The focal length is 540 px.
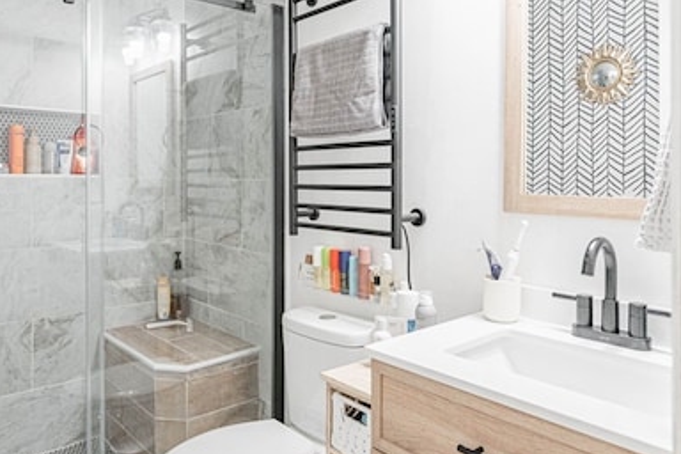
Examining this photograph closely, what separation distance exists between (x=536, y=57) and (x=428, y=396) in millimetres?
845

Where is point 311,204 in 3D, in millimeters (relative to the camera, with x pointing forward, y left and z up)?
(1933, 109, 84)

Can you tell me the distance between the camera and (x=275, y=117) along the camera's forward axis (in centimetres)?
209

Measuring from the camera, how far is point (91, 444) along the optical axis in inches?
72.7

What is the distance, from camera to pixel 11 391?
79.4 inches

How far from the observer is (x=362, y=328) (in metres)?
1.69

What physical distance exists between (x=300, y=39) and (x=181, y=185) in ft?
2.34

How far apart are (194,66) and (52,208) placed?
81cm

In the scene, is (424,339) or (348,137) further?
(348,137)

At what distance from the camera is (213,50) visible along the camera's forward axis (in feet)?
6.38

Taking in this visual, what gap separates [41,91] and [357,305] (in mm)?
1428

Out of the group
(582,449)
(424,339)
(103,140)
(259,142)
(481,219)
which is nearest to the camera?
(582,449)

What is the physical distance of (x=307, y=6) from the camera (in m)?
1.95

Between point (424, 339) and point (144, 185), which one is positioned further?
point (144, 185)

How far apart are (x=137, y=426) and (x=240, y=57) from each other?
1.38 metres

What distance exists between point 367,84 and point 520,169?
1.62 feet

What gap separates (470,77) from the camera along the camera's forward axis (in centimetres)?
147

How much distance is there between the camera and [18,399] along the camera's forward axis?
6.67ft

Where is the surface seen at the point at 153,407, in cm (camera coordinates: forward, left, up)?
(186, 64, -61)

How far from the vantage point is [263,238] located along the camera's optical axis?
211 cm

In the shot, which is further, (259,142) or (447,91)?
(259,142)

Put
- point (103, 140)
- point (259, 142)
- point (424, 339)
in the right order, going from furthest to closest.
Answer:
1. point (259, 142)
2. point (103, 140)
3. point (424, 339)

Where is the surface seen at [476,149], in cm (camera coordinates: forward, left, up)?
(147, -36, 21)
